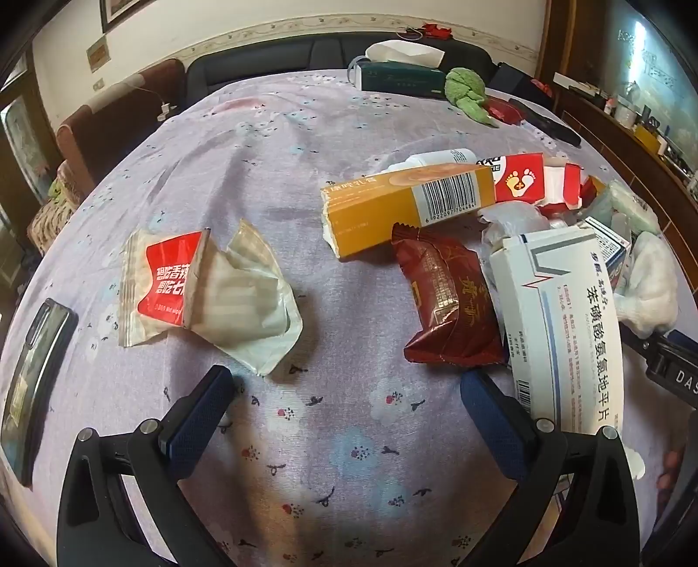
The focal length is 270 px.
Prompt: Along the viewing direction, how far away is the spot at (131, 184)?
Response: 0.228 m

Prompt: Give the 3D distance separating the spot at (284, 482) and the spot at (385, 225).
Response: 0.129 m

Prompt: Which one's nearer, the spot at (192, 377) or the spot at (205, 79)?
Response: The spot at (192, 377)

Prompt: I want to know how far the spot at (284, 482) is from the camera.
Response: 0.086 m

